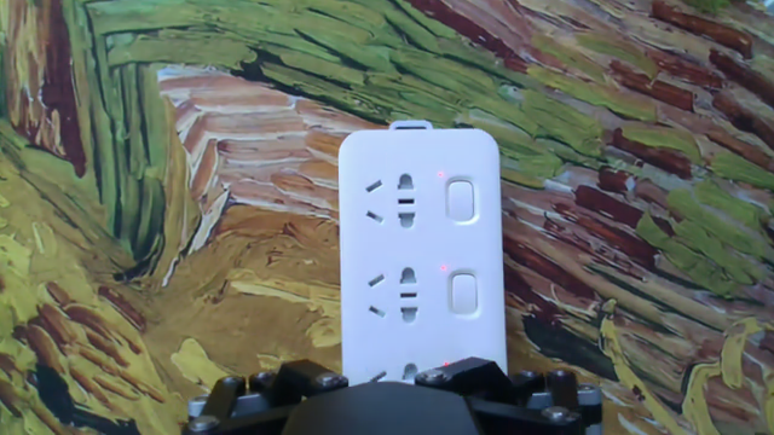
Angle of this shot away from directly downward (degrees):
4
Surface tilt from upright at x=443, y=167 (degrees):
90
